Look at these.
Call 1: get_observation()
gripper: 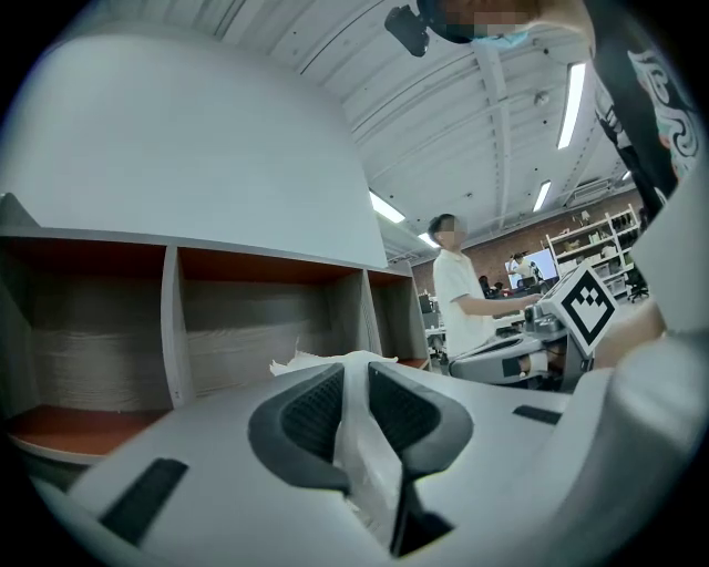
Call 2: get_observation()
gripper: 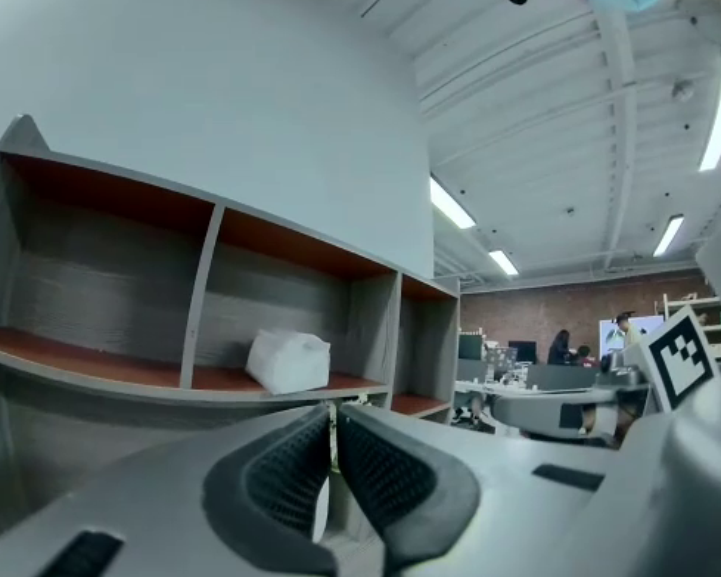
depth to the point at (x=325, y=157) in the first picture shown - 0.5 metres.
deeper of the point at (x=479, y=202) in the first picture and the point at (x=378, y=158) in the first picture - The point at (x=479, y=202) in the first picture.
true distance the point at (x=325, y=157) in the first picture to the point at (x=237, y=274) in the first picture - 0.6 metres.
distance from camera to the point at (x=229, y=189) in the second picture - 0.3 metres.
